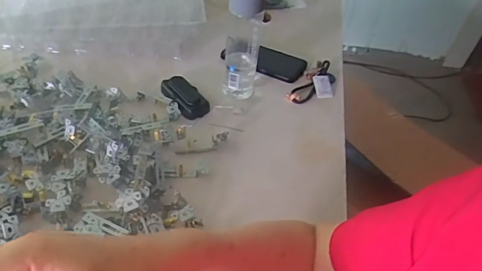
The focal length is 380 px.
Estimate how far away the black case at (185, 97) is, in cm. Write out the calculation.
Endpoints: (167, 79), (203, 116)
Actual span: about 9.4 cm
Span in pixels = sqrt((203 - 167)^2 + (116 - 79)^2) = 52 px
Depth = focal length * actual span / span in pixels = 380 * 9.4 / 52 = 68.7 cm
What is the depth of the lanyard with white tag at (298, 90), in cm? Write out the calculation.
Endpoints: (329, 61), (292, 102)
Actual span: about 10.5 cm
Span in pixels = sqrt((329 - 292)^2 + (102 - 61)^2) = 55 px
Depth = focal length * actual span / span in pixels = 380 * 10.5 / 55 = 72.5 cm
